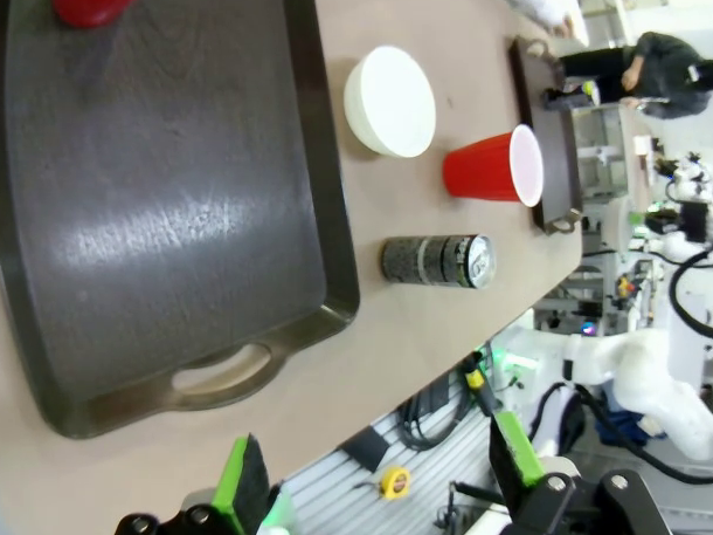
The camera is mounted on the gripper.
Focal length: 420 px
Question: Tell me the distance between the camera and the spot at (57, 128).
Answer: Around 221 mm.

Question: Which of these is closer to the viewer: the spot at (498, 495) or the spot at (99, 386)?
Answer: The spot at (99, 386).

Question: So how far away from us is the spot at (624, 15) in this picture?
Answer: Around 2936 mm.

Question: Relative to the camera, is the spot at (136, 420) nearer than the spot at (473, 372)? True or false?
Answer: True.

